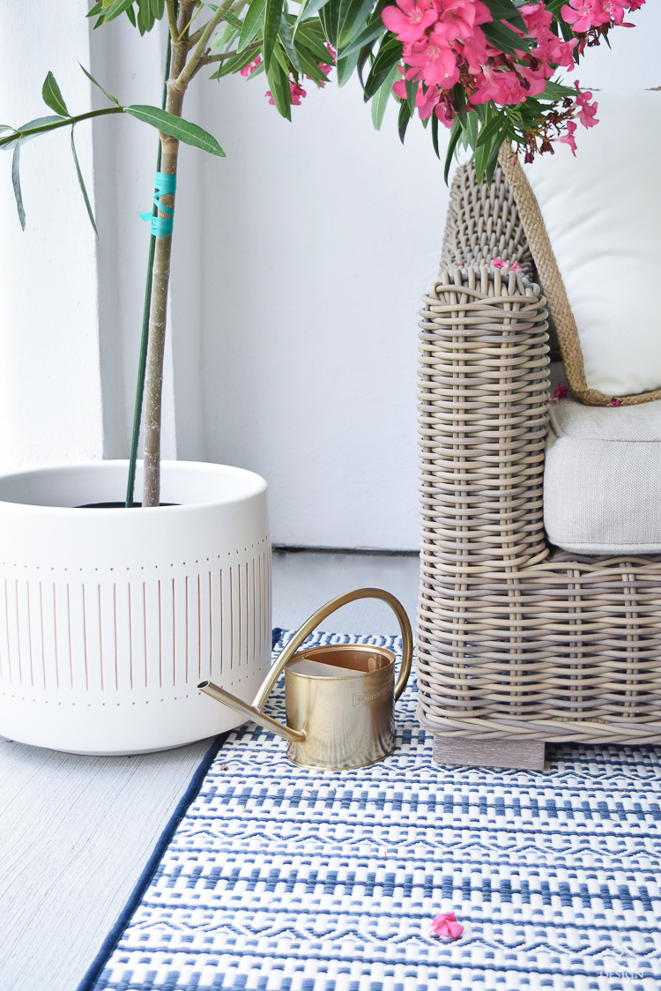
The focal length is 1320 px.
Question: Is the wooden chair foot less than 4 ft away from where the picture was taken? Reply YES or NO.
Answer: NO.

Question: the point at (353, 723) further than 8 ft from cam
Reply YES or NO.
Answer: NO.

Question: How far into the scene is the plant trunk, counting from the camera? Answer in a sentence.
Answer: The depth is 5.2 ft.

Question: Give the depth of the gold watering can relative to the camera. Answer in a sentence.
Answer: Its depth is about 5.1 ft.

Question: How far is the plant trunk @ (159, 304) located from the gold watering can @ (334, 694)? Tell me briefly.
Answer: Close to 1.7 ft.

Question: What's the depth of the teal tag on stem in this frame? Tell me briefly.
Answer: Around 5.2 ft.

Question: Quick one: depth of the point at (360, 659)? Answer in a sentence.
Answer: I'd estimate 5.4 ft.

Question: How far from the camera would you say the point at (584, 502) is? Tell me briefly.
Answer: Somewhere near 4.9 ft.

